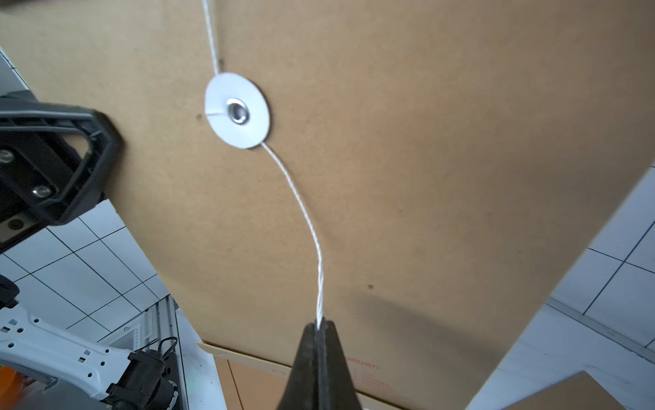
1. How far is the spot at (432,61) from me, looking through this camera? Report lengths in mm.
61 millimeters.
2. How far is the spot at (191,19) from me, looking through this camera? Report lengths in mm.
73 millimeters.
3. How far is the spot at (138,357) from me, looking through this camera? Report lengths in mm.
422 millimeters.
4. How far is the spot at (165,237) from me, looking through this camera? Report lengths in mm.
153 millimeters.
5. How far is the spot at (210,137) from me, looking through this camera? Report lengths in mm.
96 millimeters.
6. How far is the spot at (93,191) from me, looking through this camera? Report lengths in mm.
136 millimeters.
